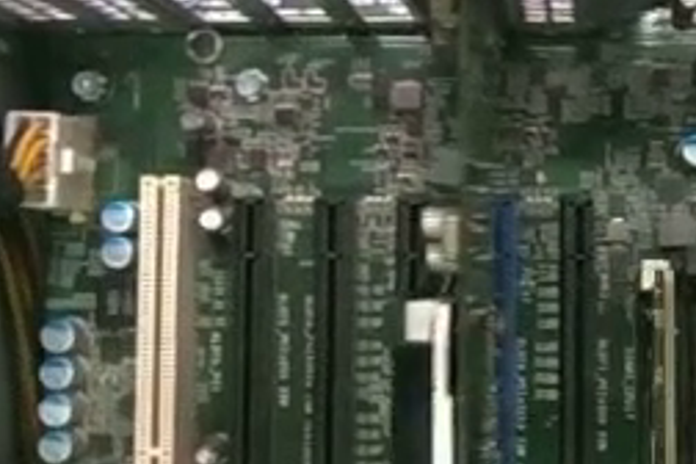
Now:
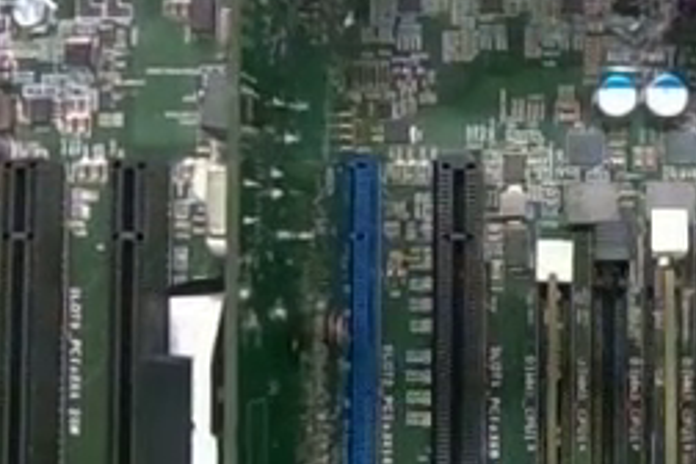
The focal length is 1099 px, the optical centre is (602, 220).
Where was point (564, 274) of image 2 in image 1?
[660, 285]
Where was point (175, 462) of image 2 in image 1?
[421, 413]
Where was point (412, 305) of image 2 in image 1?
[540, 308]
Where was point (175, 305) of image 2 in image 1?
[409, 307]
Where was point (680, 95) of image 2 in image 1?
out of view
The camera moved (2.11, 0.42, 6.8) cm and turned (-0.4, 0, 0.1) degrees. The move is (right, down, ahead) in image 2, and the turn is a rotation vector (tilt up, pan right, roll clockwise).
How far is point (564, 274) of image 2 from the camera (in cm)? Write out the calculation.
In image 1: (660, 285)
Lens distortion: small
Without the rotation = (660, 285) rotated by (0.4, 0, -0.1) degrees = (660, 277)
Parallax in x = 660 − 564 = 96 px
Pixels from centre = 660 − 602 = 58 px
Depth = (focal length × move right − pixels from centre × move ahead) / parallax = (1099 × 2.11 − 58 × 6.8) / 96 = (2318.89 − 394.4) / 96 = 1924.49 / 96 = 20.0 cm
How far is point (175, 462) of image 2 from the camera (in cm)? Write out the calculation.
In image 1: (421, 413)
Lens distortion: small
Without the rotation = (421, 413) rotated by (0.4, 0, -0.1) degrees = (422, 405)
Parallax in x = 422 − 175 = 247 px
Pixels from centre = 422 − 602 = -180 px
Depth = (focal length × move right − pixels from centre × move ahead) / parallax = (1099 × 2.11 − (-180) × 6.8) / 247 = (2318.89 − (-1224)) / 247 = 3542.89 / 247 = 14.3 cm
